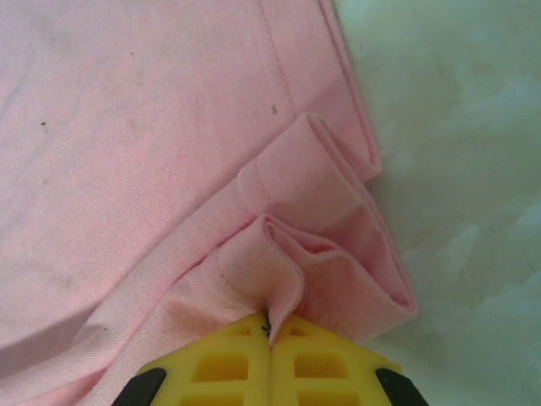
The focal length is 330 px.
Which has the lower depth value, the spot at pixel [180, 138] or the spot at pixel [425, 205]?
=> the spot at pixel [425, 205]
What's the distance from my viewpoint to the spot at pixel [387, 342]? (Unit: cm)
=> 9.7 centimetres
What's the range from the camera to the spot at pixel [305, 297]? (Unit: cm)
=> 10.0 centimetres
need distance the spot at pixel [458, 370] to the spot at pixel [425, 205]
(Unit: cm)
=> 4.6 centimetres
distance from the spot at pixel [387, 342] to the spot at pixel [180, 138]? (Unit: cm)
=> 9.9 centimetres
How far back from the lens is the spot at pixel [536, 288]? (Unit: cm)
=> 8.3 centimetres
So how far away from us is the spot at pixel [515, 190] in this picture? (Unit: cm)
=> 8.5 centimetres
